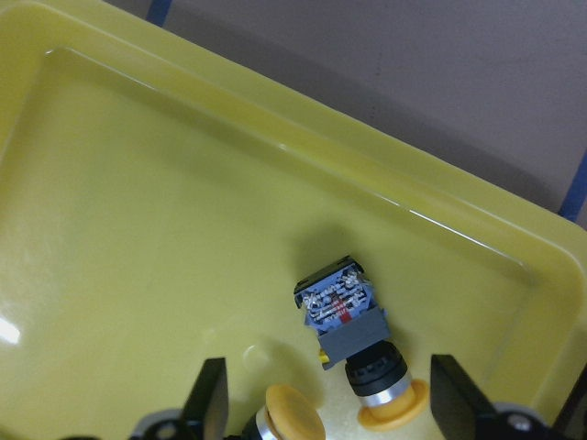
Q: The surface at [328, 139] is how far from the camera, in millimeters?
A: 192 millimeters
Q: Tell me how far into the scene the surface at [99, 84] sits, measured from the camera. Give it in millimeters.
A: 224 millimeters
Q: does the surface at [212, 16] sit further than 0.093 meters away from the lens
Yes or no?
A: yes
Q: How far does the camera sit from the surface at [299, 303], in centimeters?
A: 20.4 centimeters
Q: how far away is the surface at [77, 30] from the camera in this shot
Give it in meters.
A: 0.201 meters
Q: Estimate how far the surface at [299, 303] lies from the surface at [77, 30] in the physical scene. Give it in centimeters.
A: 16.7 centimeters
